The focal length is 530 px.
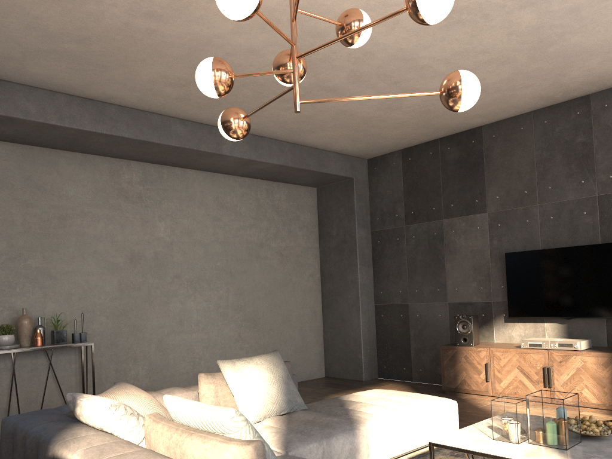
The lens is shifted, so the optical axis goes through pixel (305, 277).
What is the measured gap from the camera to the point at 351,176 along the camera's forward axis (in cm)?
715

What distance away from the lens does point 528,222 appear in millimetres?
5716

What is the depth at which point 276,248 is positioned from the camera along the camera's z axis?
7.15m

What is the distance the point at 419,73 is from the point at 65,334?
406 centimetres

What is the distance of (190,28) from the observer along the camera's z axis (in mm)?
3660

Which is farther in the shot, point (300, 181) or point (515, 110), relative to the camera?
point (300, 181)

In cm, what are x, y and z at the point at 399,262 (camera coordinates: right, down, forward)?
(124, -21, 700)

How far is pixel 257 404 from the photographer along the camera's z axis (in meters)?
3.43

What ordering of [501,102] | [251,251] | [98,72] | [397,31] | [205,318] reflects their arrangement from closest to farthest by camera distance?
1. [397,31]
2. [98,72]
3. [501,102]
4. [205,318]
5. [251,251]

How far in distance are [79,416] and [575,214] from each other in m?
4.93

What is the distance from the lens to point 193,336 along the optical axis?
20.4 ft

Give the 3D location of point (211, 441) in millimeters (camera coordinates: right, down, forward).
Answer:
(-334, 579, 1863)

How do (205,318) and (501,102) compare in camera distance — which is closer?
(501,102)

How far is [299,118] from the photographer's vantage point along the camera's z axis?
5577mm

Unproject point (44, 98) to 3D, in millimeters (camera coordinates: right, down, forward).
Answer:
(-2250, -1540, 4541)

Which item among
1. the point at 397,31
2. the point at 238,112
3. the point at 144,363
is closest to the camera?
the point at 238,112

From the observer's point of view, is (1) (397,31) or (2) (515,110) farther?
(2) (515,110)

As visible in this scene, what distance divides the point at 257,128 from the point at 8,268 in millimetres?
2897

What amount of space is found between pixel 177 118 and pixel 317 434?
3695 millimetres

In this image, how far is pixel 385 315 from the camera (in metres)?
7.17

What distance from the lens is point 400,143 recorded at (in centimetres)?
668

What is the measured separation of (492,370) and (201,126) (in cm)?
398

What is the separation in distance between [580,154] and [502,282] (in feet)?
5.04
